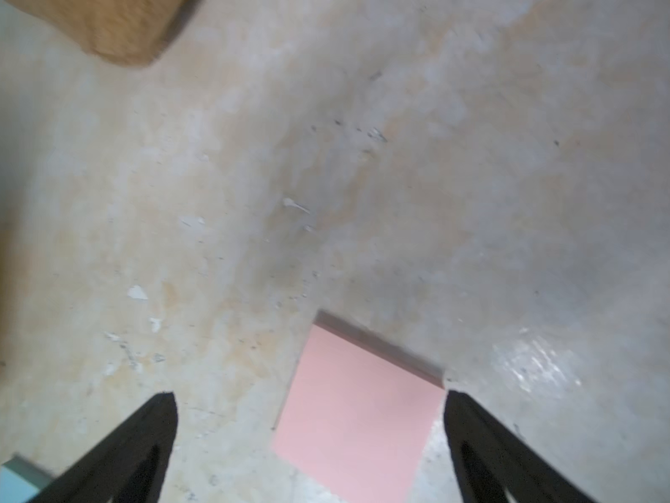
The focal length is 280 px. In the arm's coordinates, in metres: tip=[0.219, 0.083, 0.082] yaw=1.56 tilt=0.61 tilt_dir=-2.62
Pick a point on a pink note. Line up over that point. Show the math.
Pink note: at (361, 409)
Where the gripper would land: (346, 348)
Gap right in the image ≈ 0.008 m
Gap up in the image ≈ -0.033 m
Image right, in the arm's axes = (cos(yaw), sin(yaw)) = (cos(1.56), sin(1.56)) = (0.011, 1.000)
Image up, in the arm's axes = (-sin(yaw), cos(yaw)) = (-1.000, 0.011)
Move = gap right × image right + gap up × image up = 0.008 × (0.011, 1.000) + (-0.033) × (-1.000, 0.011) = (0.033, 0.008) m
Goal = tip + move = (0.219, 0.083) + (0.033, 0.008) = (0.252, 0.091) m
Length of the move = √(0.033² + 0.008²) = 0.034 m
Lined up before the move (within 0.02 m)? 0.034 ≥ 0.02, so no
